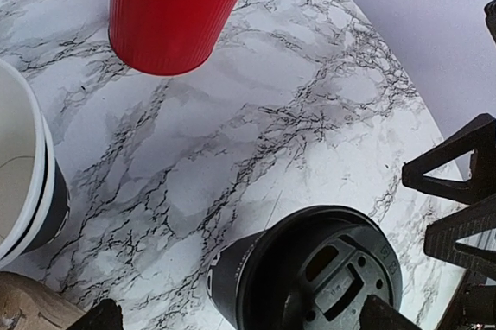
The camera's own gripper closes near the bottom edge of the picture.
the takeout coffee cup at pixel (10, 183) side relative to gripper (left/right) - Left
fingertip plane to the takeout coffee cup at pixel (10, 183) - 7.6 centimetres
